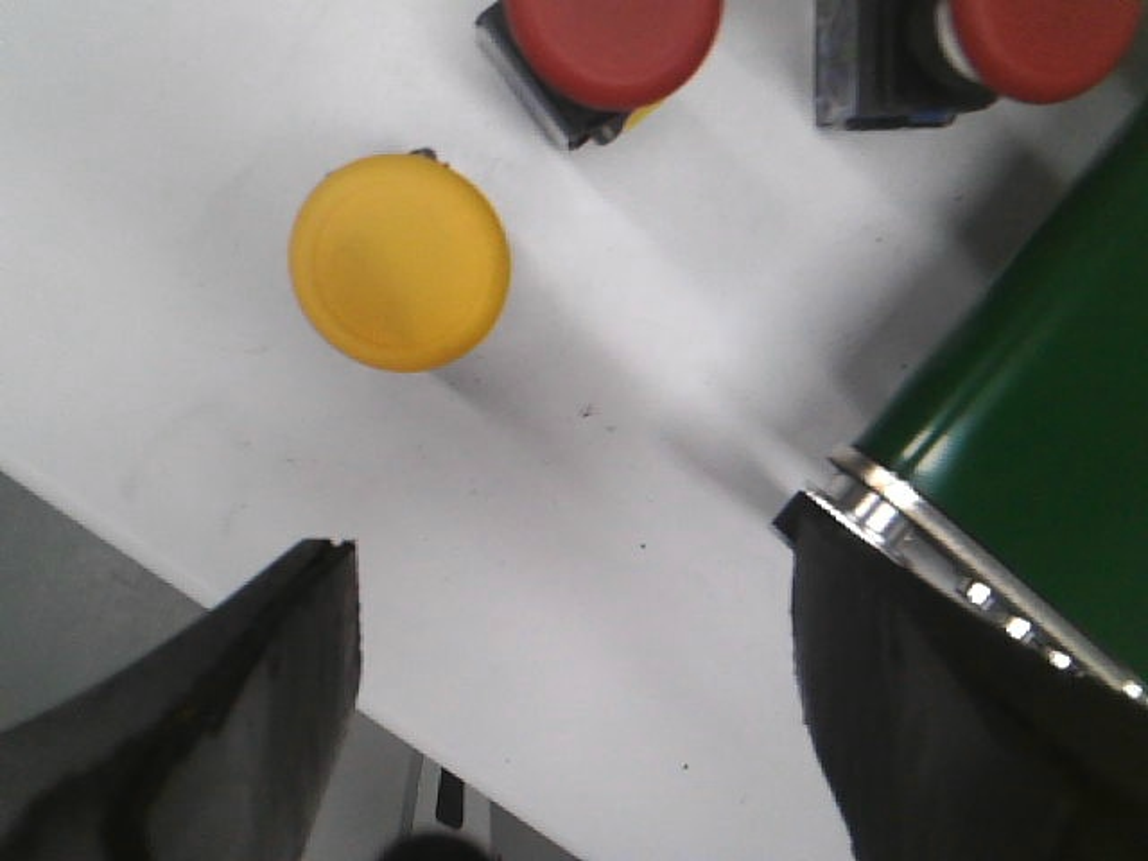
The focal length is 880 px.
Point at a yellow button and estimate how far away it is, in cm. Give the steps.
Pixel: (400, 252)
Edge pixels: (291, 262), (510, 262)
Size in the image = 510 - 291 = 219 px
True size ≈ 3.8 cm
Depth = focal length * true size / size in the image = 880 * 3.8 / 219 = 15.3 cm
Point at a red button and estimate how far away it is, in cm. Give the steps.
Pixel: (616, 54)
Edge pixels: (524, 55), (705, 55)
Size in the image = 705 - 524 = 181 px
True size ≈ 3.2 cm
Depth = focal length * true size / size in the image = 880 * 3.2 / 181 = 15.6 cm
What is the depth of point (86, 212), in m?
0.213
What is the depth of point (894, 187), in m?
0.241
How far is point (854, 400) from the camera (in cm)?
25.1
